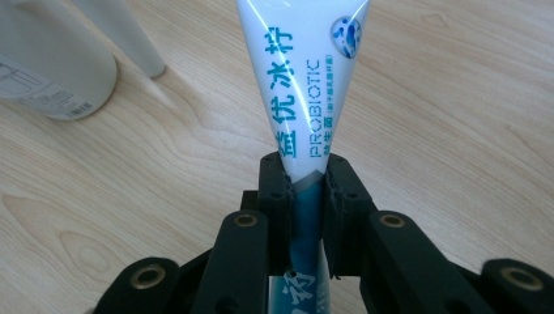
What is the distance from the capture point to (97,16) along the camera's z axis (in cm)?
15.3

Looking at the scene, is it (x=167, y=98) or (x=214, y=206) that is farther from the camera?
(x=167, y=98)

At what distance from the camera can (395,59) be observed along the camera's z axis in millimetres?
214

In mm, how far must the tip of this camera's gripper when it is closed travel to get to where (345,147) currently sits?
99

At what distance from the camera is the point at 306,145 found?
0.09 metres

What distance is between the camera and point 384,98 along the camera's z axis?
20.8 centimetres

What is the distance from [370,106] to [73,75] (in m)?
0.20

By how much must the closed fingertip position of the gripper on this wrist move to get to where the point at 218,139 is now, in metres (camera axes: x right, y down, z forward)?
(-0.051, -0.022, 0.096)

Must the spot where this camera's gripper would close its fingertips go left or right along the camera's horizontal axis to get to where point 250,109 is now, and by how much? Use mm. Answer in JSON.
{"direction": "left", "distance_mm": 28}

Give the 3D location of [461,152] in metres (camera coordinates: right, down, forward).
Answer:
(0.129, -0.004, 0.195)

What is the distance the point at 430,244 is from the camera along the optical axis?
0.206 ft

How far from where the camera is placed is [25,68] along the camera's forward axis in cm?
15.8

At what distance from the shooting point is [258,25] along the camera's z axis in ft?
0.25

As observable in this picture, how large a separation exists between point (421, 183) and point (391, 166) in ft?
0.07

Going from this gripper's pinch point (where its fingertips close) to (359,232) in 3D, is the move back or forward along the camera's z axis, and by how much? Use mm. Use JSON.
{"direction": "back", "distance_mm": 35}

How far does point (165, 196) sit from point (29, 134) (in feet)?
0.41

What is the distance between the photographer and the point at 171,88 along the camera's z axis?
0.22 m

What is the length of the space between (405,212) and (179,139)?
168 millimetres

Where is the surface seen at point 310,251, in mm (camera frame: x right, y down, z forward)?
(11, 31, 94)

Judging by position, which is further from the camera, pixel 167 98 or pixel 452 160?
pixel 167 98

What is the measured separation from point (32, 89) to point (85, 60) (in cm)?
3.6

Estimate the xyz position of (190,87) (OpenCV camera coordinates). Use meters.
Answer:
(-0.066, -0.055, 0.220)

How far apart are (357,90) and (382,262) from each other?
169mm

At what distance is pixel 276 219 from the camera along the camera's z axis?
0.256 ft
